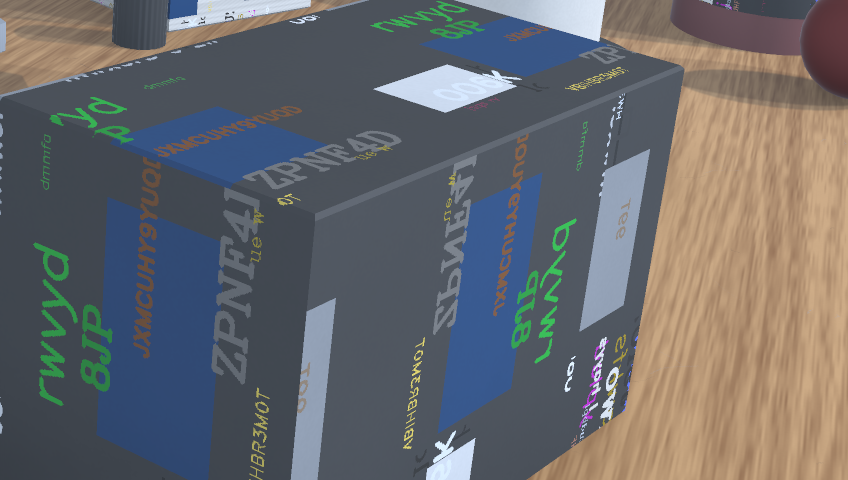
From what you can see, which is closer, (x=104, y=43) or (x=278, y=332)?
(x=278, y=332)

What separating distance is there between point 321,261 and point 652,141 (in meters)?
0.12

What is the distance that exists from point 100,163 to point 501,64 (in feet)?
0.32

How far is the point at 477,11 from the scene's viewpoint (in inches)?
15.69

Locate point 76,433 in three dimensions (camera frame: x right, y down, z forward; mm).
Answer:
(-63, 35, 323)

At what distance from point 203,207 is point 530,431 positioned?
10.8 centimetres

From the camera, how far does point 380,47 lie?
0.36m

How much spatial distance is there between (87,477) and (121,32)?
0.32 meters

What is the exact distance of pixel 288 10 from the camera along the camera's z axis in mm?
686

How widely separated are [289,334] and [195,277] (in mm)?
20

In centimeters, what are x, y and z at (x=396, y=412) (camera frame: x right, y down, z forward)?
(-0.5, 3.1, 31.8)

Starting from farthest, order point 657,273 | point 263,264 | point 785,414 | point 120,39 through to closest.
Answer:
point 120,39 → point 657,273 → point 785,414 → point 263,264

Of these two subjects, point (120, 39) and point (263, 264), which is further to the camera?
point (120, 39)

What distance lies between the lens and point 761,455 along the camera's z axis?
1.306 ft

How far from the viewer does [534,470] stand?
0.38 metres

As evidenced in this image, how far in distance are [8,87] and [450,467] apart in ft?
0.92

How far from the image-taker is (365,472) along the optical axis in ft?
1.04

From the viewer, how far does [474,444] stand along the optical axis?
34.9 cm

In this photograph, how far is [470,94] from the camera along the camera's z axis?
34.2cm

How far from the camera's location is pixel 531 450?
372mm

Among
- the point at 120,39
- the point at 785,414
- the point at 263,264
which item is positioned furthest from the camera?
the point at 120,39

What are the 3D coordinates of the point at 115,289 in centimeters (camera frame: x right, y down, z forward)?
(-5.3, 0.9, 30.7)
